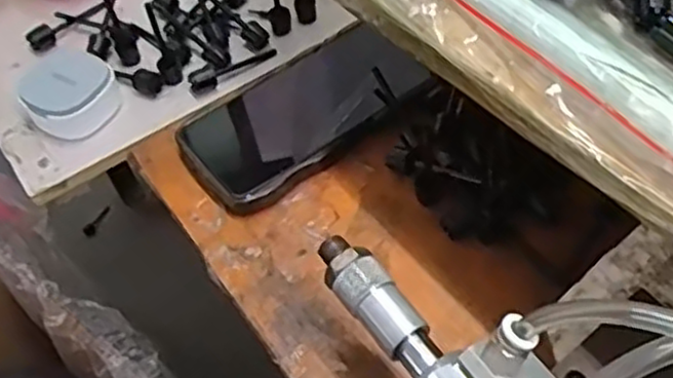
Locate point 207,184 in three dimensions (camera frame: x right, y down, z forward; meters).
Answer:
(-0.076, -0.003, 0.449)

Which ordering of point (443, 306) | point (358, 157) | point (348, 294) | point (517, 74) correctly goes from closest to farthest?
point (517, 74)
point (348, 294)
point (443, 306)
point (358, 157)

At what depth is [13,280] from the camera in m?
0.752

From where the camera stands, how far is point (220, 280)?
415mm

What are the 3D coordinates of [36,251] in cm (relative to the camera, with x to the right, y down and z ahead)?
(-33.0, 6.8, 84.2)

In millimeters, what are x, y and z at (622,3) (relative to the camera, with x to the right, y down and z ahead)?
(119, -77, 305)

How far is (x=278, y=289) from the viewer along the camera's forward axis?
1.337ft

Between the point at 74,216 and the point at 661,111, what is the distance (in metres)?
1.162

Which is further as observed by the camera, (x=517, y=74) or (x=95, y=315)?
(x=95, y=315)

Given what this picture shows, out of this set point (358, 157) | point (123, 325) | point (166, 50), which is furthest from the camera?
point (123, 325)

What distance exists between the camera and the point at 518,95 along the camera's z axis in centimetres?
28.9

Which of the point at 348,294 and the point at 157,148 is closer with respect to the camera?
the point at 348,294

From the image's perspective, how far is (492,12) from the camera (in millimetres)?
305

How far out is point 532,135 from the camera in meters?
0.285

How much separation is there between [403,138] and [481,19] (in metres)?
0.147

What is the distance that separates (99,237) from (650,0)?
1.163 metres

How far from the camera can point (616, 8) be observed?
305 mm

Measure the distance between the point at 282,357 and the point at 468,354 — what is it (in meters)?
0.134

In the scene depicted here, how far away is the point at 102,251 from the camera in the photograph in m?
1.324

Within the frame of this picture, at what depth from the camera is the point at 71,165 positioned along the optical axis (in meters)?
0.473

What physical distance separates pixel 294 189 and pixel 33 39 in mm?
232

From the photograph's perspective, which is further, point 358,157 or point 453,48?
point 358,157

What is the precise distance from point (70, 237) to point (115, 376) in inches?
26.48
